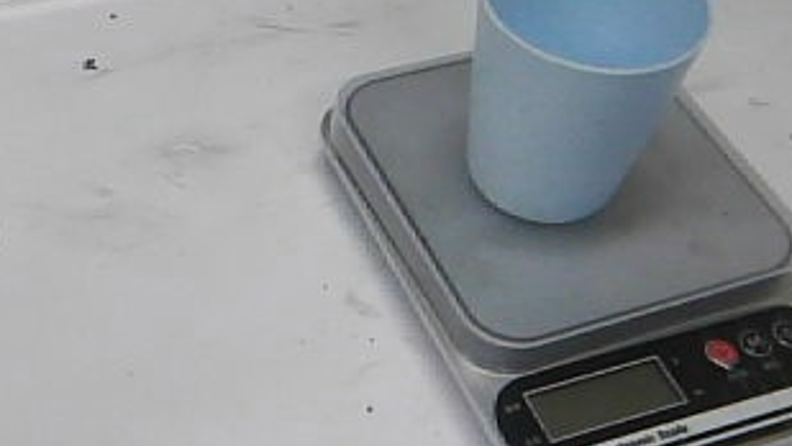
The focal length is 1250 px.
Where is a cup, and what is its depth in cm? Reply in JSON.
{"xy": [593, 21], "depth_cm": 44.5}
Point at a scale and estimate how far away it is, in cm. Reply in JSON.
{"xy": [644, 352], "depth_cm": 44.6}
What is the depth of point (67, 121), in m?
0.54
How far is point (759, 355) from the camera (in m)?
0.45
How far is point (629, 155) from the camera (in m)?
0.44
